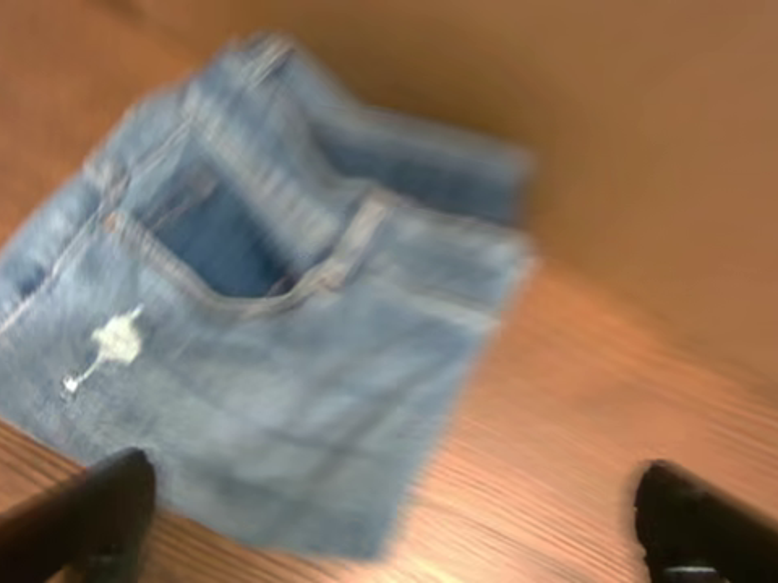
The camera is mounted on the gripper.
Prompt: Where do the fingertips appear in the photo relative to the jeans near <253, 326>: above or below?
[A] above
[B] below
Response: [B]

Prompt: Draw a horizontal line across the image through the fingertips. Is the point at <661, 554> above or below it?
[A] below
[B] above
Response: [A]

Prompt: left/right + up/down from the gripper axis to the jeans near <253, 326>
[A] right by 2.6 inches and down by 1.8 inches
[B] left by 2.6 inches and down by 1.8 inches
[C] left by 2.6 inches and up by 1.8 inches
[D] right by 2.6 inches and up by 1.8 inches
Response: [B]

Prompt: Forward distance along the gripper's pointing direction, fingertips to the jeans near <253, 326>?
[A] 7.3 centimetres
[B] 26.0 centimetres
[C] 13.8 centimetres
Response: [C]

